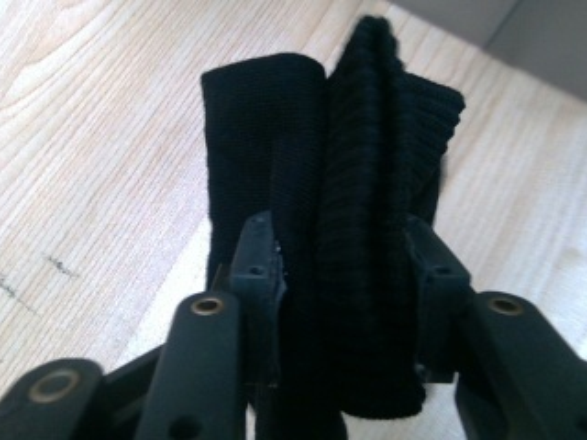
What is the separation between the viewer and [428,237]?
0.091 meters

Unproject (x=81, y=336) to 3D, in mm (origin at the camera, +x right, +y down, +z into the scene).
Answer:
(-85, 47, 157)

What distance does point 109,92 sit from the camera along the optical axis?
0.166 meters

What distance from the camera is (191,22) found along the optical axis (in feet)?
0.544

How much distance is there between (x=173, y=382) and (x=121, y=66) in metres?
0.153

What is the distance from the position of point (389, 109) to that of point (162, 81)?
110 millimetres

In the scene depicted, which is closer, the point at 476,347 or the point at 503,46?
the point at 476,347

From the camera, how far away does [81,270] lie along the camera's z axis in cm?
16.0

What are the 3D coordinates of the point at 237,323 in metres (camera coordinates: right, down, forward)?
(-0.009, 0.017, 0.067)

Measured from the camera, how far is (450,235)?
0.483 feet

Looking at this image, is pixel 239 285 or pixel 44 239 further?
pixel 44 239

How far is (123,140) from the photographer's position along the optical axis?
0.164 metres

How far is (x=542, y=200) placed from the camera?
145 mm

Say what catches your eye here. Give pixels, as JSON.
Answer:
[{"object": "folded black knit cloth", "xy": [342, 165]}]

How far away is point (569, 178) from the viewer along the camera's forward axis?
0.474ft

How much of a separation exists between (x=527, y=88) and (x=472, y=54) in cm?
2.4

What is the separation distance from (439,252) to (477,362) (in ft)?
0.086

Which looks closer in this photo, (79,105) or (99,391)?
(99,391)
